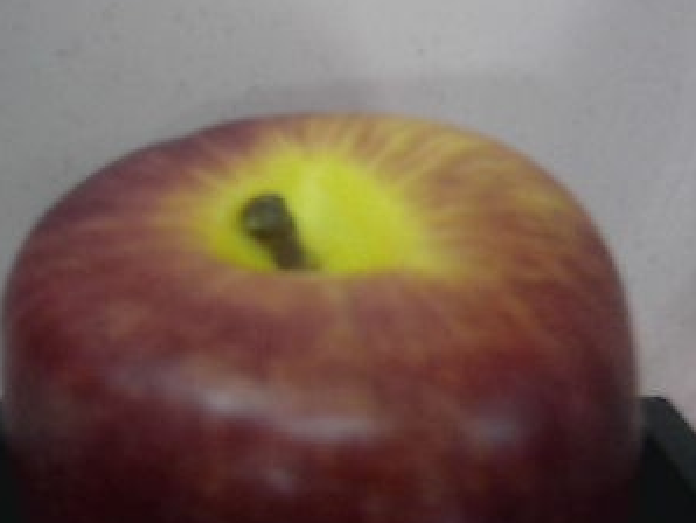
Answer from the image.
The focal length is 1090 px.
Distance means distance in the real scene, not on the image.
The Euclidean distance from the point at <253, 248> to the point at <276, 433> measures 3 cm.
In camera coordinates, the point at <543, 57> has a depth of 17 cm.
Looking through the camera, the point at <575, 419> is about 12 cm away.
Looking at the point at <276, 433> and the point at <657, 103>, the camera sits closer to the point at <276, 433>.
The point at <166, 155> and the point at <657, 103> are 8 cm apart.
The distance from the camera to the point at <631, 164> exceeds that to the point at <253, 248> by 5 cm.
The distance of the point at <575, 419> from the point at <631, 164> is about 7 cm.
